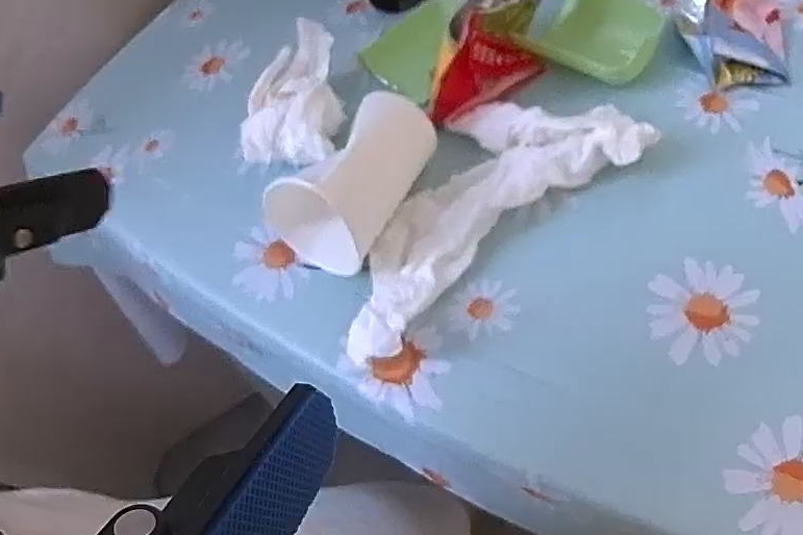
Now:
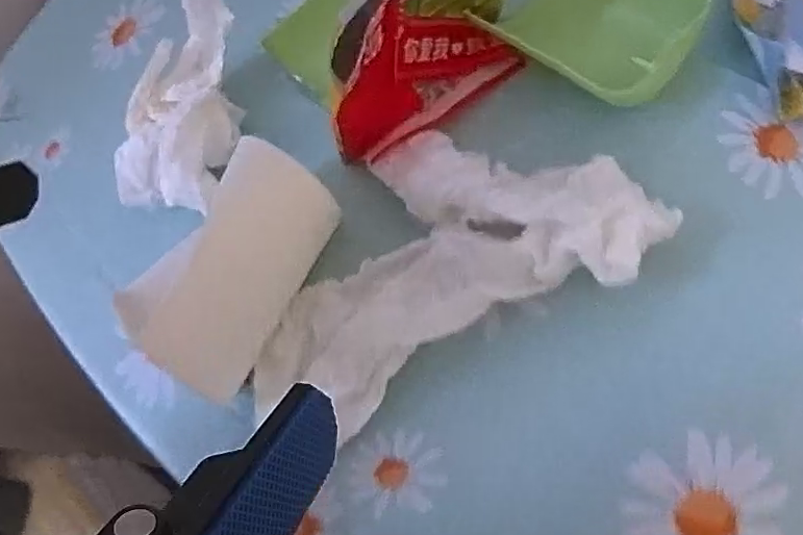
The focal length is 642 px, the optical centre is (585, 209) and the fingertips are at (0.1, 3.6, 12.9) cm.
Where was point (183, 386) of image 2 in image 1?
[311, 273]
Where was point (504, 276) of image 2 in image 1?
[554, 171]
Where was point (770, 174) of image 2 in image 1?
[712, 120]
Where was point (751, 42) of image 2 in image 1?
[691, 44]
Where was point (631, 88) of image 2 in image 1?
[621, 66]
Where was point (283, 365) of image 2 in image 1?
[392, 250]
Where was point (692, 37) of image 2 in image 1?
[656, 40]
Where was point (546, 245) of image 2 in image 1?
[581, 146]
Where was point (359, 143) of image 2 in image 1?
[444, 109]
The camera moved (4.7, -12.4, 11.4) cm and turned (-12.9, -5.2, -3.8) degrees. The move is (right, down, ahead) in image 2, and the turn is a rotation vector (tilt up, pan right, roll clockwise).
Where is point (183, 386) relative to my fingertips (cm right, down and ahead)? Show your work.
Match in image 1: (311, 273)
Lens distortion: too large to triangulate
Estimated depth ≈ 23.3 cm
Right of the camera ≈ -17.6 cm
Down from the camera ≈ 7.7 cm
From the fingertips = (right, down, depth) - fingertips = (-17.6, 7.7, 23.3) - (0.1, 3.6, 12.9) = (-17.7, 4.1, 10.4) cm
Would closing now pinch that exact spot? no
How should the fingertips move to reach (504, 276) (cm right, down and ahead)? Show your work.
Match in image 1: (554, 171)
Lens distortion: small
Without the rotation = (554, 171) rotated by (12.9, 5.2, 3.8) degrees = (620, 21)
Shift in y = 21 - 276 = -255 px
Pixels from centre = 21 - 209 = -188 px
Depth = (focal length · move down - pixels from centre · move ahead) / shift = (642 · (-12.4) - (-188) · 11.4) / (-255) = (-7960.8 - (-2143.2)) / (-255) = -5817.6 / (-255) = 22.8 cm
Right of the camera = (x - centre x) · depth / focal length = (504 - 585) · 22.8 / 642 = -2.9 cm
Down from the camera = (y - centre y) · depth / focal length = (276 - 209) · 22.8 / 642 = 2.4 cm
From the fingertips = (right, down, depth) - fingertips = (-2.9, 2.4, 22.8) - (0.1, 3.6, 12.9) = (-3.0, -1.2, 9.9) cm
Would closing now pinch that exact spot? no
